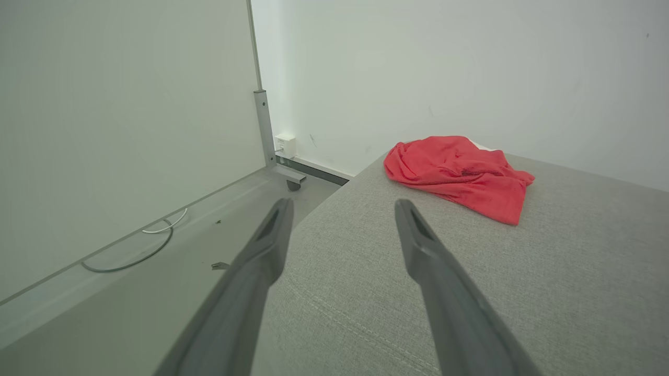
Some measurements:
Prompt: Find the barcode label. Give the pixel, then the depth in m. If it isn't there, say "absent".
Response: absent

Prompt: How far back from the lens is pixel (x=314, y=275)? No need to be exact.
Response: 0.28m

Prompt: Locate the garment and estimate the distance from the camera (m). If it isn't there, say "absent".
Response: (x=460, y=172), 0.35m

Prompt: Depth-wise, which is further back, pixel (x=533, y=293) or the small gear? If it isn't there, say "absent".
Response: absent

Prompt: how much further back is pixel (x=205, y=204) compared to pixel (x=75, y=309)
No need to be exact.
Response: 0.38m

